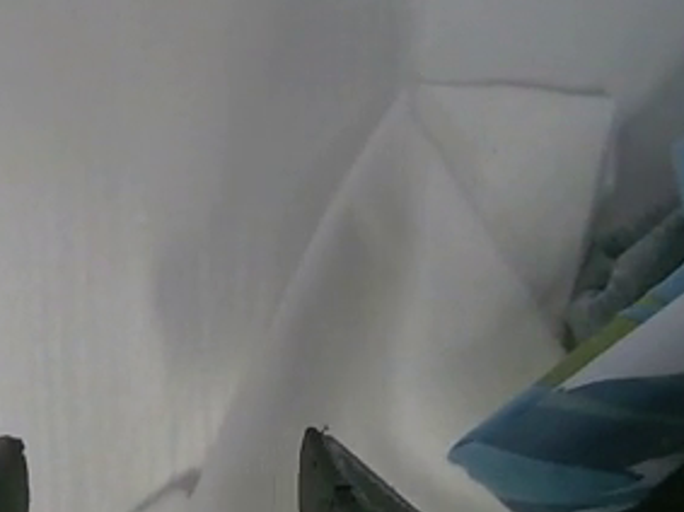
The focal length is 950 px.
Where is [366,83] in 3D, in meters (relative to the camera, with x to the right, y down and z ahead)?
(0.004, -0.032, 0.180)

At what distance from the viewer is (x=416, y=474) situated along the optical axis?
193mm

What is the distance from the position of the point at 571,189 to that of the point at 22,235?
0.11 meters

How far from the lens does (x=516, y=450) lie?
157mm

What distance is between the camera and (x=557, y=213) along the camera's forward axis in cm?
18.1

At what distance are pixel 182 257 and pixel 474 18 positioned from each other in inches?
2.76

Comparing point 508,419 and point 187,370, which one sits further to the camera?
point 187,370

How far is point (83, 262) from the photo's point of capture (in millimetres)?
190

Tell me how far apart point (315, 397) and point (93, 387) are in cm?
4.7

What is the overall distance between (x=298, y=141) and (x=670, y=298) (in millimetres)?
71

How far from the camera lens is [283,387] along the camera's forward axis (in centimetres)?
19.2

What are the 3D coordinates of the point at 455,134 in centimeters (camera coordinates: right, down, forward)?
(2.0, -2.2, 18.1)

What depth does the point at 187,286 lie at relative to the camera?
190mm

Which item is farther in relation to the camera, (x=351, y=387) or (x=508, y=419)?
(x=351, y=387)

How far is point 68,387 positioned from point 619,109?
0.12 meters

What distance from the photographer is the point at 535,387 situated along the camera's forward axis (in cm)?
16.3

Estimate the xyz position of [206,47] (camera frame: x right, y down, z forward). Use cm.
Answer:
(-2.6, -3.9, 18.1)

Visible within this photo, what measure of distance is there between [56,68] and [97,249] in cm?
3.7

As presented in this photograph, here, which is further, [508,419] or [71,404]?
[71,404]

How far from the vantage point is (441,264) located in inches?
7.28

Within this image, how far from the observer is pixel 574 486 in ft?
0.50
